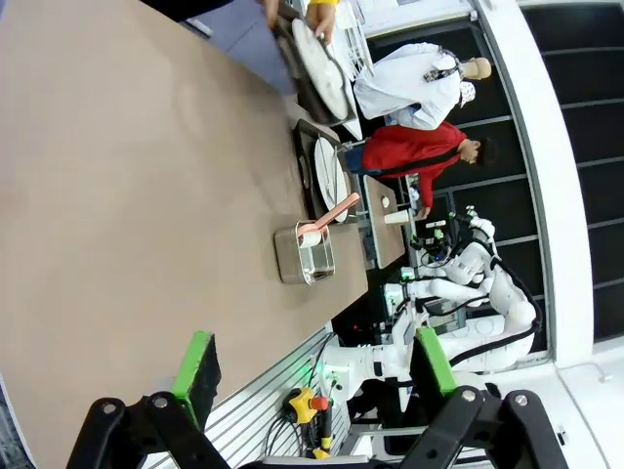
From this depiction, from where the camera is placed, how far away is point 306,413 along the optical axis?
84.6cm

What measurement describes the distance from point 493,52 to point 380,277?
153.72 inches

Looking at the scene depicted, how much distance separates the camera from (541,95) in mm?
3745

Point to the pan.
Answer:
[304, 253]

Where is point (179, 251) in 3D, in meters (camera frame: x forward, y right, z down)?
(0.440, -0.173, 0.022)

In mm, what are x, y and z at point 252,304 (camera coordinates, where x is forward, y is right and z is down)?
(574, -99, 115)

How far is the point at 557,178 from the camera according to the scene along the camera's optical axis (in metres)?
3.771

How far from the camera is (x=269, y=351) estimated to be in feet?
1.940

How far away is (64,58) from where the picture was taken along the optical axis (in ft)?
0.958

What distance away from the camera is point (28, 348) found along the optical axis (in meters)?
0.227

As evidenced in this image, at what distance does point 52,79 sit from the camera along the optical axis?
0.278m

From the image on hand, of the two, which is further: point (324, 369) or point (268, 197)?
point (324, 369)

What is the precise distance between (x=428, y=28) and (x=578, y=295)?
4.297 m

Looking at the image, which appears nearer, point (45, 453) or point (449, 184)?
point (45, 453)

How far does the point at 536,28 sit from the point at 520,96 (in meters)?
1.203

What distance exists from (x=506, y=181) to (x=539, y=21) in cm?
248.3

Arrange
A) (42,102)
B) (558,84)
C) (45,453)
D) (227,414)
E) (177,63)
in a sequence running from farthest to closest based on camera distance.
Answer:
(558,84), (227,414), (177,63), (42,102), (45,453)

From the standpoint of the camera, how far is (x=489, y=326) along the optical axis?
4.171m
